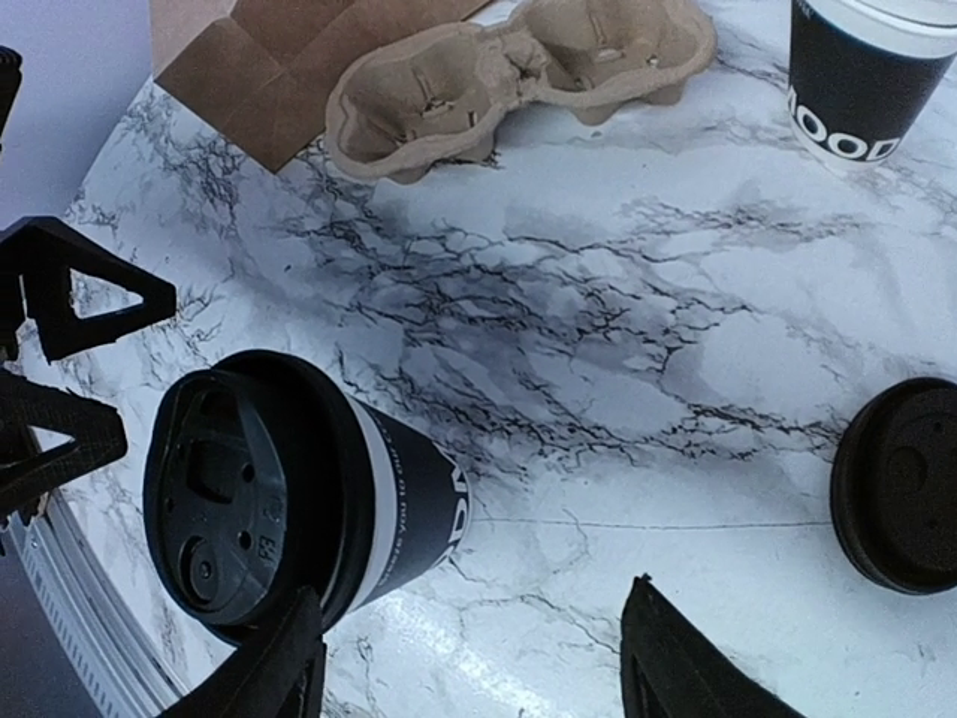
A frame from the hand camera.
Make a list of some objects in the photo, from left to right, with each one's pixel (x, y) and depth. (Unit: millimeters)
- black plastic cup lid: [220, 506], 123 mm
- brown paper bag: [263, 74], 272 mm
- black paper coffee cup: [265, 480], 116 mm
- cardboard cup carrier: [404, 108], 297 mm

